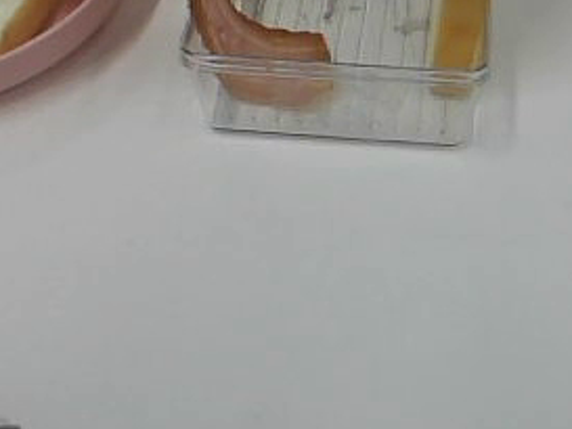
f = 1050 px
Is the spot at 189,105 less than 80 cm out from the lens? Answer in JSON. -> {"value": true}
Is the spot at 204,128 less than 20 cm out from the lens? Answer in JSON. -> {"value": false}
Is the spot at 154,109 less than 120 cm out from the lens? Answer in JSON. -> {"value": true}
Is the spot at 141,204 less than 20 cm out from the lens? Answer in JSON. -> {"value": false}
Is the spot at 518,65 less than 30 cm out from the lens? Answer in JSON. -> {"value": false}
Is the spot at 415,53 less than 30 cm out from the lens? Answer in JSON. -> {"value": false}
